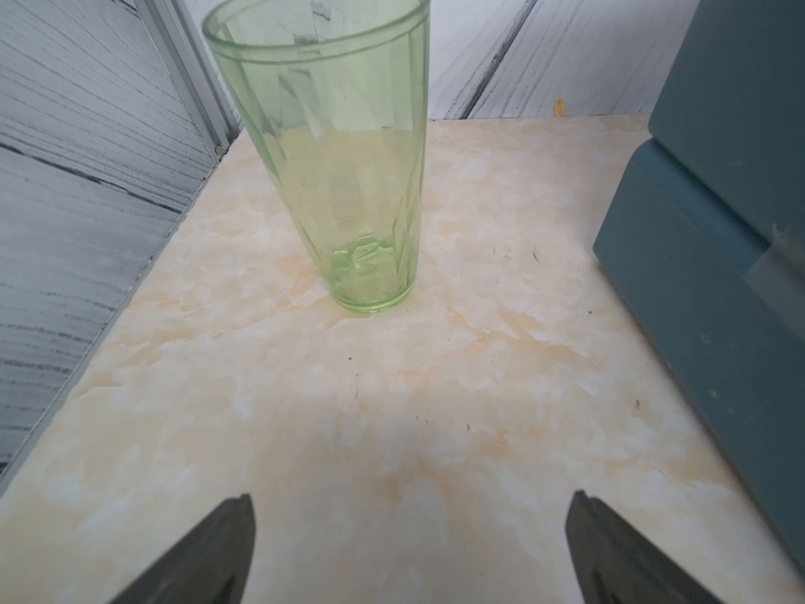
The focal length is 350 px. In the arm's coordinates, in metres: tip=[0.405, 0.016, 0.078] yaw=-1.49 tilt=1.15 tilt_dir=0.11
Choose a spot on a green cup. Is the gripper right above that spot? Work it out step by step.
Green cup: pixel (351, 71)
Going straight down, the gripper lands at: (407, 541)
Gap right in the image ~ -0.011 m
Gap up in the image ~ 0.106 m
Image right, in the arm's axes = (cos(yaw), sin(yaw)) = (cos(-1.49), sin(-1.49)) = (0.081, -0.997)
Image up, in the arm's axes = (-sin(yaw), cos(yaw)) = (0.997, 0.081)
Move = gap right * image right + gap up * image up = -0.011 * (0.081, -0.997) + 0.106 * (0.997, 0.081) = (0.105, 0.020) m
New position = tip + move = (0.405, 0.016) + (0.105, 0.020) = (0.510, 0.036) m
Distance to move = sqrt(0.105**2 + 0.020**2) = 0.107 m
Lined up (within 0.02 m)? 0.107 >= 0.02, so no
